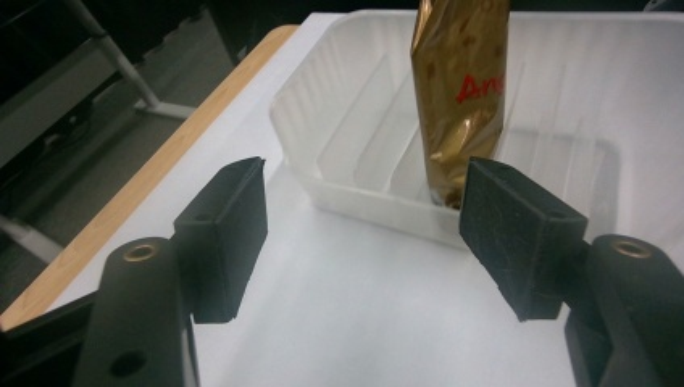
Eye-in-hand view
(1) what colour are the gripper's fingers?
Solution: they're a dark grey, close to black.
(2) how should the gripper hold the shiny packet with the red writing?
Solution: squeeze it gently from both sides so the wrapper doesn't get crushed or torn.
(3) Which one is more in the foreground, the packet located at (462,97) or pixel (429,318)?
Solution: The packet located at (462,97).
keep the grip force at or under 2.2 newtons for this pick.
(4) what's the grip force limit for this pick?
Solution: 2.2 newtons
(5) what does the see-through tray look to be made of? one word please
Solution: plastic
